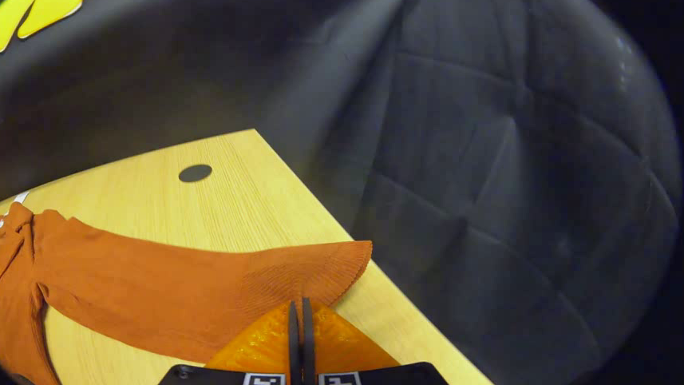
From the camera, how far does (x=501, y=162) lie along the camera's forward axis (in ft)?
1.50

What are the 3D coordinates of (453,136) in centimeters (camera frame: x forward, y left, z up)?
(51.9, -25.2, 13.7)

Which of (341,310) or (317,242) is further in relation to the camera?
(317,242)

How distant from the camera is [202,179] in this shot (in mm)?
323

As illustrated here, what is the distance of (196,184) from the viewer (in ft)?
1.02

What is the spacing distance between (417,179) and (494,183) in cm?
19.3

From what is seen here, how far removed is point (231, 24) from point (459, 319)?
924 mm

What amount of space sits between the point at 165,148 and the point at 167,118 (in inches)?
2.81

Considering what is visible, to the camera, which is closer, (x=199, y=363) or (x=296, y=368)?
(x=296, y=368)

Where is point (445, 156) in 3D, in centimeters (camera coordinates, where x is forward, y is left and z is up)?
(54.6, -23.9, 9.2)

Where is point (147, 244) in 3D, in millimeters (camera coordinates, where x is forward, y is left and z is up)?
(204, 199, -63)

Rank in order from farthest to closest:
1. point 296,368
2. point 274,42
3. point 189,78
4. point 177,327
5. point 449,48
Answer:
point 449,48 → point 274,42 → point 189,78 → point 177,327 → point 296,368

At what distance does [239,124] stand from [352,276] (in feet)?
1.39

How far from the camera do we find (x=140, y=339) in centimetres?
12.0

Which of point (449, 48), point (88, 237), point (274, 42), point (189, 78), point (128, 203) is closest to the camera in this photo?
point (88, 237)

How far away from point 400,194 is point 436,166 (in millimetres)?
131

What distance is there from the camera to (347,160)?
2.195ft

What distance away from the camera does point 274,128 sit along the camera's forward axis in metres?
0.51

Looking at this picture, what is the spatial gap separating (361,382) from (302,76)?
52.7 cm

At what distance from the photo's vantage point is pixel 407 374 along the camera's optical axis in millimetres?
65

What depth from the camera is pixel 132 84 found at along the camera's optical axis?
277 mm

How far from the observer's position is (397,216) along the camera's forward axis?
67.3cm

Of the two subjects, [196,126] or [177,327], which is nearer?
[177,327]
